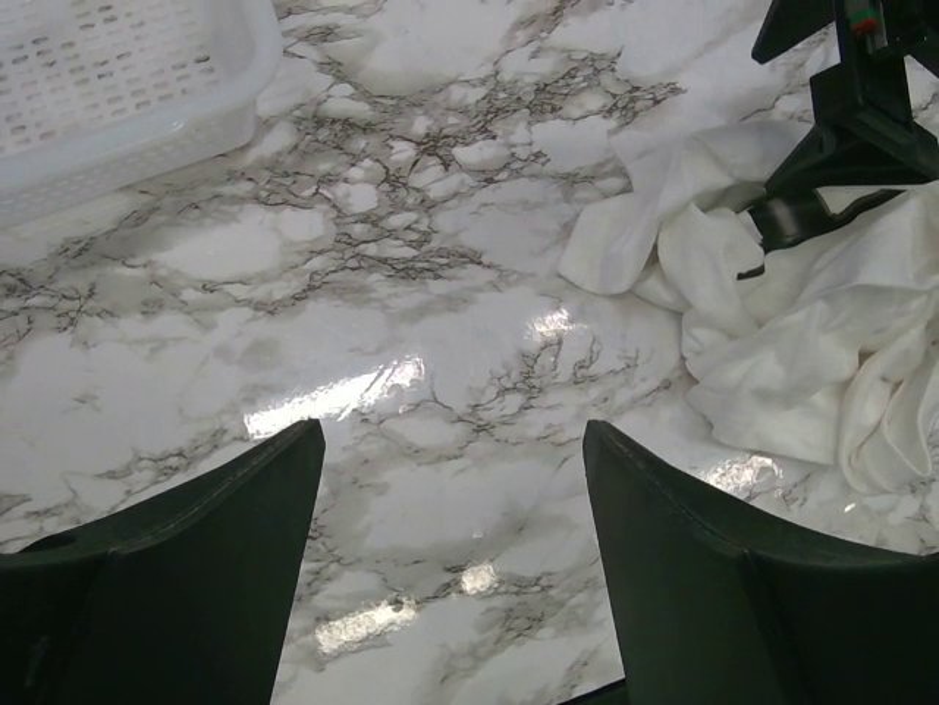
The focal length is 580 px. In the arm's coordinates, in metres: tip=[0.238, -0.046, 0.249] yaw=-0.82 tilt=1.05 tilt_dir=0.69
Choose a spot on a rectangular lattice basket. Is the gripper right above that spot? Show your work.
Rectangular lattice basket: at (122, 91)
Going straight down, the gripper lands at: (431, 450)
Offset right in the image ≈ -0.212 m
Offset up in the image ≈ 0.240 m
Image right, in the arm's axes = (cos(yaw), sin(yaw)) = (cos(-0.82), sin(-0.82)) = (0.682, -0.731)
Image up, in the arm's axes = (-sin(yaw), cos(yaw)) = (0.731, 0.682)
Move = offset right · image right + offset up · image up = -0.212 · (0.682, -0.731) + 0.240 · (0.731, 0.682) = (0.031, 0.319) m
Target = tip + move = (0.238, -0.046) + (0.031, 0.319) = (0.269, 0.273) m
Distance to move = √(0.031² + 0.319²) = 0.321 m
Lined up (within 0.02 m)? 0.321 ≥ 0.02, so no
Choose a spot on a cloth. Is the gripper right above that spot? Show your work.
Cloth: at (810, 337)
Going straight down, the gripper lands at: (431, 450)
Offset right in the image ≈ 0.217 m
Offset up in the image ≈ 0.063 m
Image right, in the arm's axes = (cos(yaw), sin(yaw)) = (cos(-0.82), sin(-0.82)) = (0.682, -0.731)
Image up, in the arm's axes = (-sin(yaw), cos(yaw)) = (0.731, 0.682)
Move = offset right · image right + offset up · image up = 0.217 · (0.682, -0.731) + 0.063 · (0.731, 0.682) = (0.194, -0.116) m
Target = tip + move = (0.238, -0.046) + (0.194, -0.116) = (0.432, -0.162) m
Distance to move = √(0.194² + (-0.116)²) = 0.226 m
Lined up (within 0.02 m)? 0.226 ≥ 0.02, so no
